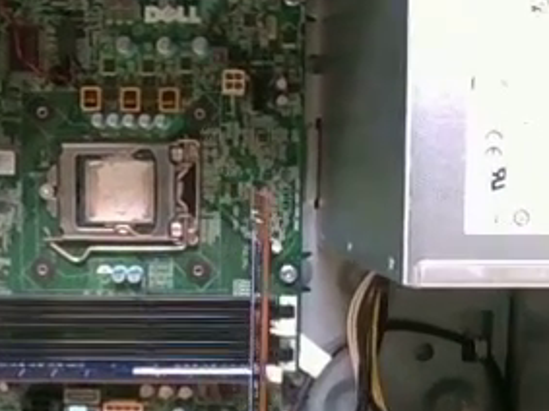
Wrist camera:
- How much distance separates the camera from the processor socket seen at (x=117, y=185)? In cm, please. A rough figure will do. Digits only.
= 36
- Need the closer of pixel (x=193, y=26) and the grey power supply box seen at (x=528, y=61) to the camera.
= grey power supply box seen at (x=528, y=61)
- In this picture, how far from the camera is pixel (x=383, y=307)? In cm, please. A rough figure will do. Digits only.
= 37
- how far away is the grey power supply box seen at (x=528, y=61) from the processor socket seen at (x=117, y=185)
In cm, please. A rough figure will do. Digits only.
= 20
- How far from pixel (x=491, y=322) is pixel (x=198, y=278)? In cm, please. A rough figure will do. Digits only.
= 15
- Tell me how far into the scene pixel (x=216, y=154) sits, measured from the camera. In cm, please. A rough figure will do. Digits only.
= 37
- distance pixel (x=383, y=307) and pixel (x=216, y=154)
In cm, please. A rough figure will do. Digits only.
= 11
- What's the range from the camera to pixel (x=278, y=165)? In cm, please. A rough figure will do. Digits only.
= 37
